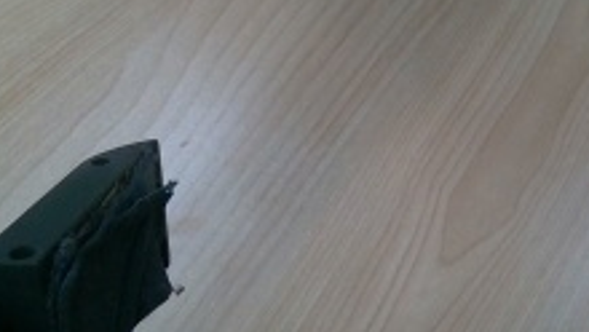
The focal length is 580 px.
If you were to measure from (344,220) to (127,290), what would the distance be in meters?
0.123

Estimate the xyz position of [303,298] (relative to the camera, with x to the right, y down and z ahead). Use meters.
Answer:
(0.003, 0.042, 0.182)

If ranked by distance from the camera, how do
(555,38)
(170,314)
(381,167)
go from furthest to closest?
(555,38) > (381,167) > (170,314)

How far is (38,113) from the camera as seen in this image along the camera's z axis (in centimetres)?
19.5

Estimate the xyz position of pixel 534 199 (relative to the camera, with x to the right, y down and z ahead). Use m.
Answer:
(0.085, 0.012, 0.201)

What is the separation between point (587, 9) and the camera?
0.231m

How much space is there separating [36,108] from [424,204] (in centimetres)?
13.3

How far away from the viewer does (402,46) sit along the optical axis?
0.216 meters

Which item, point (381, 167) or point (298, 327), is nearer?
point (298, 327)

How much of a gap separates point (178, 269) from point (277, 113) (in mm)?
62

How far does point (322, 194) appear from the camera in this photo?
19.4 centimetres

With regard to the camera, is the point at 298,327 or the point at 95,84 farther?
the point at 95,84

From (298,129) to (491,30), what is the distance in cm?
8.9

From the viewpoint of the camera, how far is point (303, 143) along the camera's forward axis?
200 millimetres

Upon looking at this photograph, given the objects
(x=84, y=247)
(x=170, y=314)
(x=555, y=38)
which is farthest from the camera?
(x=555, y=38)

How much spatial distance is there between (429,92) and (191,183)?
9.2 centimetres

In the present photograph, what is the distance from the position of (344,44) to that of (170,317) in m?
0.113

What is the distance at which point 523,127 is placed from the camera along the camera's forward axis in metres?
0.210

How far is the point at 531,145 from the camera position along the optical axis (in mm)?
208

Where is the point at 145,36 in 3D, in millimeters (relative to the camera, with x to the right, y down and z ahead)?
(-52, -46, 208)

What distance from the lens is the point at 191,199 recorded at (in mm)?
190

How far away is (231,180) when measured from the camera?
19.3 centimetres

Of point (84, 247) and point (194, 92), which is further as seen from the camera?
point (194, 92)
